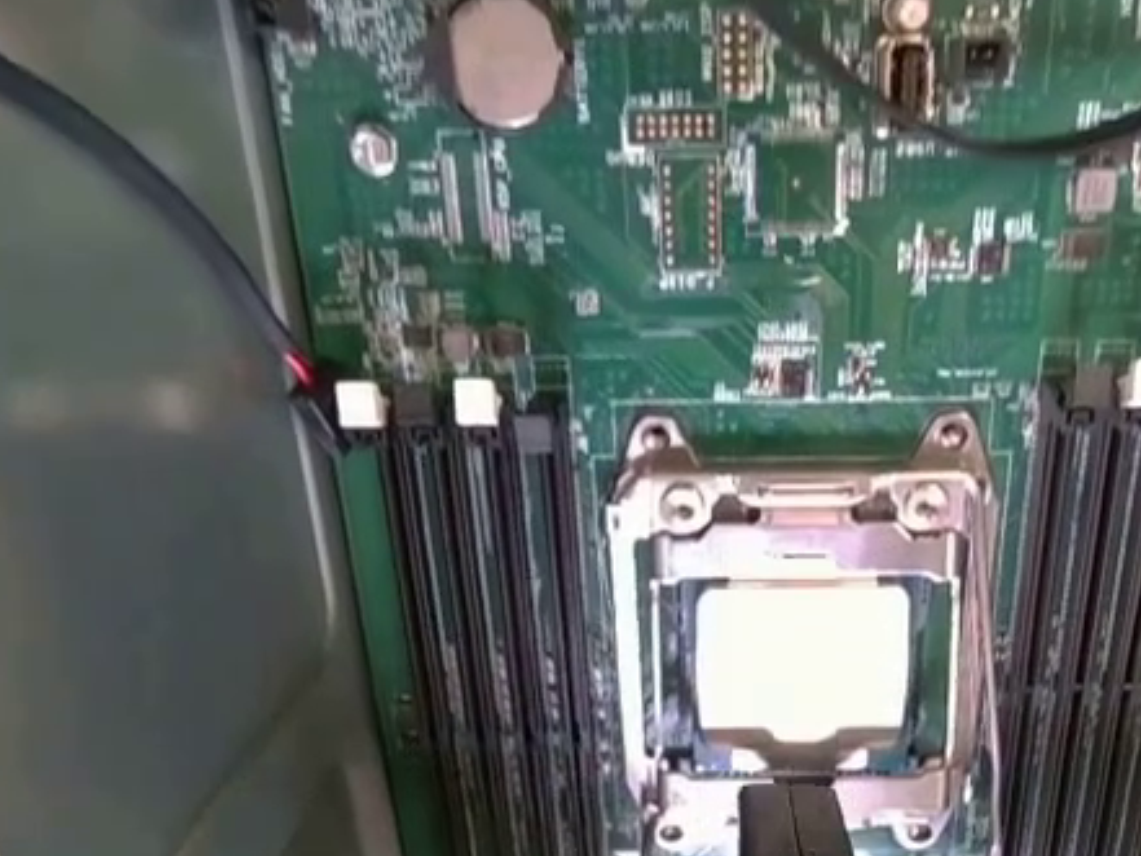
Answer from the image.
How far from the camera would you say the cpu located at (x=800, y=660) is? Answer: Around 204 millimetres
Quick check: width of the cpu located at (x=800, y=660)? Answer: Around 43 millimetres
